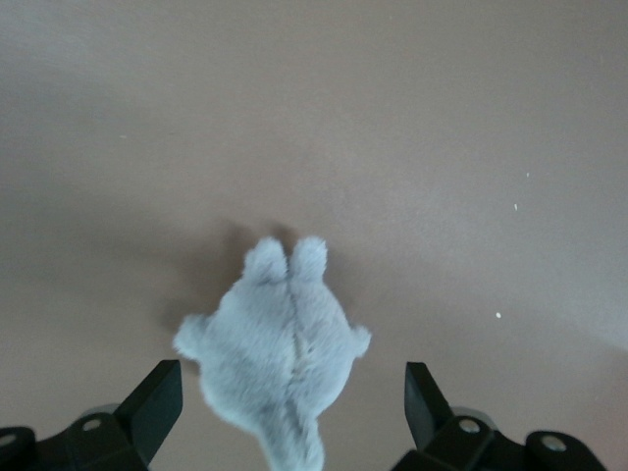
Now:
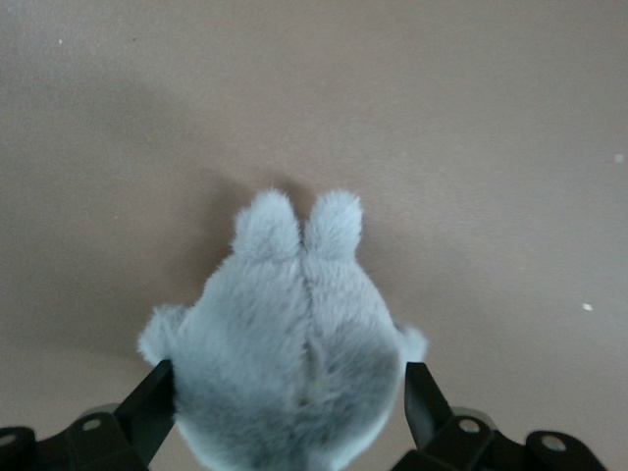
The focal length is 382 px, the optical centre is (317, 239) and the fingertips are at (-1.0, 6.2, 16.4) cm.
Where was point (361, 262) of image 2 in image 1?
[327, 282]
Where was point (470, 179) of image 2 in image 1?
[406, 223]
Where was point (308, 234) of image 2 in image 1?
[292, 265]
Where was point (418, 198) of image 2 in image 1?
[368, 237]
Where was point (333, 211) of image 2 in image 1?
[308, 250]
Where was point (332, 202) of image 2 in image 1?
[307, 245]
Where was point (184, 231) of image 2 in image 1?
[204, 259]
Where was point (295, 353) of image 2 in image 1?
[288, 341]
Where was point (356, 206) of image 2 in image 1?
[323, 247]
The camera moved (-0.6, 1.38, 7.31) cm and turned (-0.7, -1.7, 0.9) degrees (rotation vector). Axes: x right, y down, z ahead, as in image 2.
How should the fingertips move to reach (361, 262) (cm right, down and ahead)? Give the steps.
Same point in image 1: (327, 282)
Lens distortion: small
Without the rotation = (327, 282) rotated by (0.7, 1.7, -0.9) degrees = (339, 277)
Parallax in x = 339 - 361 = -22 px
Pixels from centre = 339 - 317 = 22 px
Depth = (focal length * move right - pixels from centre * move ahead) / parallax = (382 * (-0.6) - 22 * 7.31) / (-22) = (-229.2 - 160.82) / (-22) = -390.02 / (-22) = 17.7 cm
Right of the camera = (x - centre x) * depth / focal length = (361 - 317) * 17.7 / 382 = 2.0 cm
Down from the camera = (y - centre y) * depth / focal length = (262 - 239) * 17.7 / 382 = 1.1 cm
Offset = (right, down, depth) - fingertips = (2.0, 1.1, 17.7) - (-1.0, 6.2, 16.4) = (3.0, -5.1, 1.3) cm
Between the fingers? no
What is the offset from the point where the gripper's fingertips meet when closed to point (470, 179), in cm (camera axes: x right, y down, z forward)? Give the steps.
Same point in image 1: (406, 223)
Lens distortion: small
Without the rotation = (406, 223) rotated by (0.7, 1.7, -0.9) degrees = (418, 217)
Parallax in x = 418 - 470 = -52 px
Pixels from centre = 418 - 317 = 101 px
Depth = (focal length * move right - pixels from centre * move ahead) / parallax = (382 * (-0.6) - 101 * 7.31) / (-52) = (-229.2 - 738.31) / (-52) = -967.51 / (-52) = 18.6 cm
Right of the camera = (x - centre x) * depth / focal length = (470 - 317) * 18.6 / 382 = 7.4 cm
Down from the camera = (y - centre y) * depth / focal length = (179 - 239) * 18.6 / 382 = -2.9 cm
Offset = (right, down, depth) - fingertips = (7.4, -2.9, 18.6) - (-1.0, 6.2, 16.4) = (8.4, -9.1, 2.2) cm
Between the fingers? no
